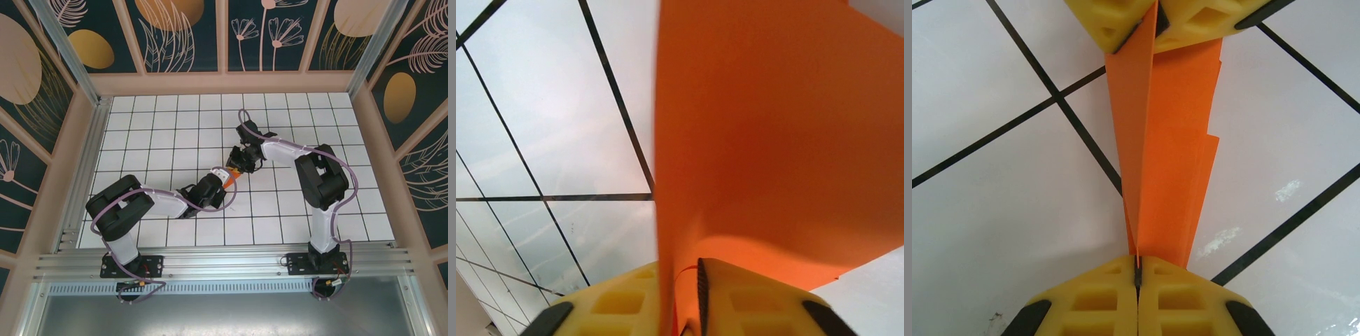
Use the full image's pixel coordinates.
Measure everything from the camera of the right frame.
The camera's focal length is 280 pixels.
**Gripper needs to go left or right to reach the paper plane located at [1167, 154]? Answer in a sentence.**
Relative to the gripper, the paper plane located at [1167, 154] is on the right.

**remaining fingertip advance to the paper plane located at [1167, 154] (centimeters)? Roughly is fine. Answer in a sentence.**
Depth-wise, along the approach, the paper plane located at [1167, 154] lies in front of the fingers by 3 cm.

